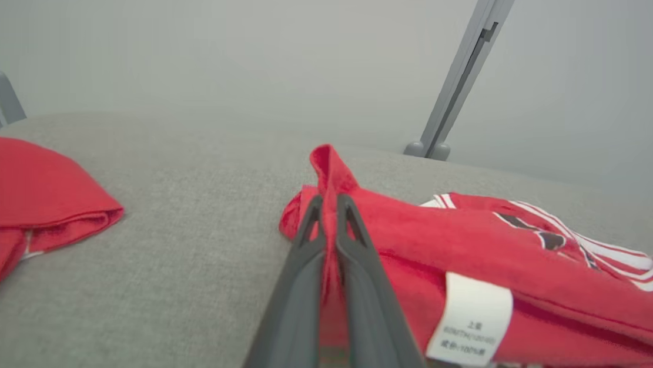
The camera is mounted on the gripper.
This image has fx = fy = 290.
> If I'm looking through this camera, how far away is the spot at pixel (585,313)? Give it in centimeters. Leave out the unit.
12.6
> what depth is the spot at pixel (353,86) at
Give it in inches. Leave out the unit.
23.1
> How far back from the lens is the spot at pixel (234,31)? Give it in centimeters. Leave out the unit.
54.1
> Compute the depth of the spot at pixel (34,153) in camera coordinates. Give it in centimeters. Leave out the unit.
22.0
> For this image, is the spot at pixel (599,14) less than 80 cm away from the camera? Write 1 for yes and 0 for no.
1
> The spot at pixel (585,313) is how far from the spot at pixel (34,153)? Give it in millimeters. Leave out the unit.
371
